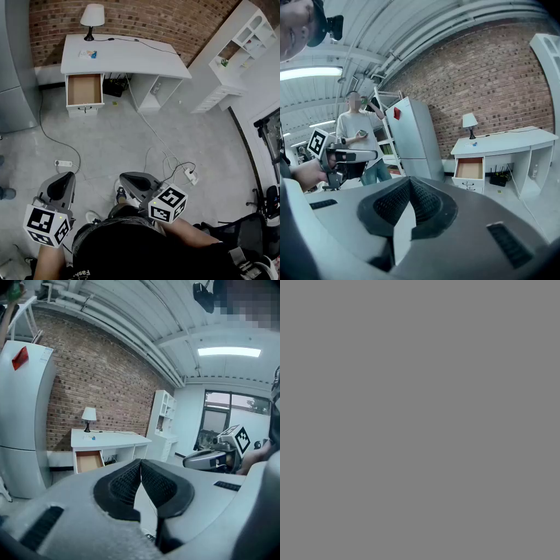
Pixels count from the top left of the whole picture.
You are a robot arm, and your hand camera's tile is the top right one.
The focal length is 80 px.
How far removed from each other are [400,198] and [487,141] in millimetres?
1135

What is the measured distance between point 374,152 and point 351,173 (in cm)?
9.9

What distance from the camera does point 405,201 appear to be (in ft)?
0.309

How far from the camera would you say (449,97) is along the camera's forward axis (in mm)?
1239

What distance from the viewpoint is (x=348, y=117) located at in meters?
0.716

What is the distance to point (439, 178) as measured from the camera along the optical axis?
1.433 meters

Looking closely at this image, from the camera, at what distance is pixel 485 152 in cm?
68.4

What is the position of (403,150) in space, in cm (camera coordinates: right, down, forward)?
(-26.1, 16.0, 126.8)

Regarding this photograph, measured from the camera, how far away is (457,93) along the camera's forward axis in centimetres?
116.6

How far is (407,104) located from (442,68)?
957mm

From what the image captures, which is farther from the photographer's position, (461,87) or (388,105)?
(388,105)

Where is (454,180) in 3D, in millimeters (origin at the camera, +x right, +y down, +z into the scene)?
(379, 444, 832)

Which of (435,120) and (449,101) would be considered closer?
(449,101)

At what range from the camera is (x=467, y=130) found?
1.260 metres

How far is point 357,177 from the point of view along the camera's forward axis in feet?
0.621

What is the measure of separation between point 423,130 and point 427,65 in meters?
1.255

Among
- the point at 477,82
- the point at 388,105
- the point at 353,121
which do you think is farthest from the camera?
the point at 388,105
